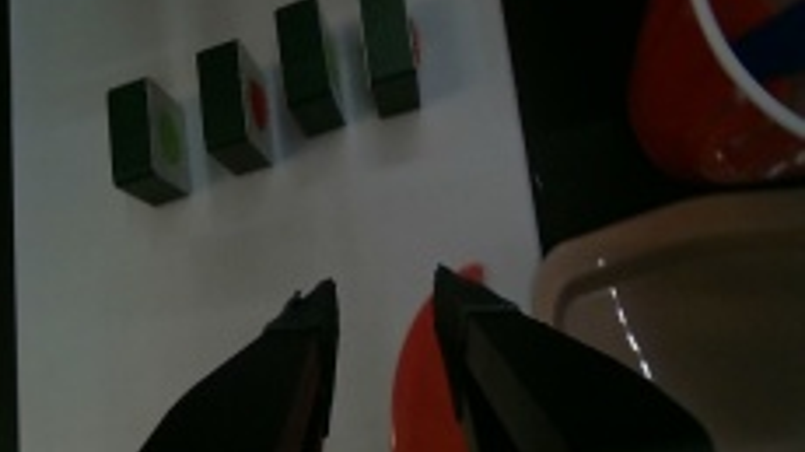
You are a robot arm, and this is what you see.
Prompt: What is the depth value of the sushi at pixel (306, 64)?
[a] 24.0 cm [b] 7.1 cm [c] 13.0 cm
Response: [a] 24.0 cm

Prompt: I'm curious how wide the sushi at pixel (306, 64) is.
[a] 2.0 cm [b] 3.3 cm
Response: [a] 2.0 cm

